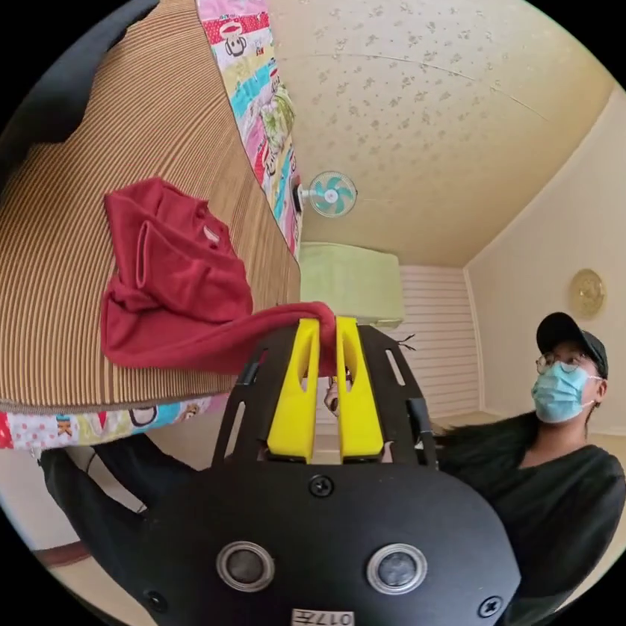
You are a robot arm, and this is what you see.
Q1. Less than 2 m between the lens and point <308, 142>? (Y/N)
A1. Y

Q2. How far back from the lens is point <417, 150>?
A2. around 1.08 m

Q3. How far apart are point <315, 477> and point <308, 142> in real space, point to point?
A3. around 1.58 m

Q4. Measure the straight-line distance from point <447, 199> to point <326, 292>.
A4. around 1.50 m

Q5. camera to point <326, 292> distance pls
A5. around 2.22 m

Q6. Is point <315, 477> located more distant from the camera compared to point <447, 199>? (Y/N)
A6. N

